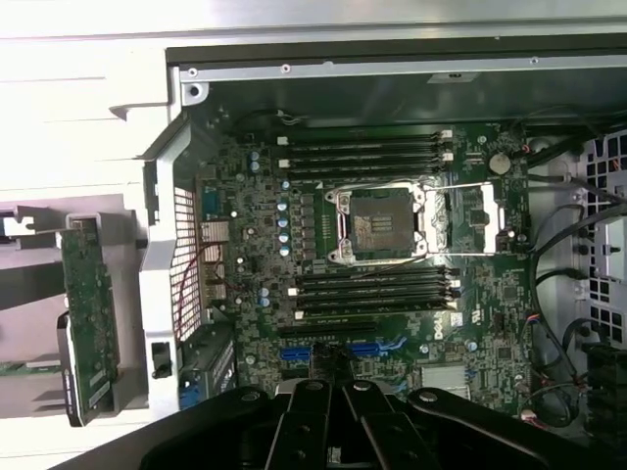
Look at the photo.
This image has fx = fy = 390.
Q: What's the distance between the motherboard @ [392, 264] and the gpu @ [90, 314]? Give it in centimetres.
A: About 26.4 cm
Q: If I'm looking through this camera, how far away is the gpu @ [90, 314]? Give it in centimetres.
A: About 31.5 cm
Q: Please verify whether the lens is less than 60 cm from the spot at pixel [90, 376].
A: Yes
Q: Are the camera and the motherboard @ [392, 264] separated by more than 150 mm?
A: Yes
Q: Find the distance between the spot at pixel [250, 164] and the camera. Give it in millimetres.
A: About 355 mm
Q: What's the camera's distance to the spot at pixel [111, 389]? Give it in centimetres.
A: About 34.0 cm
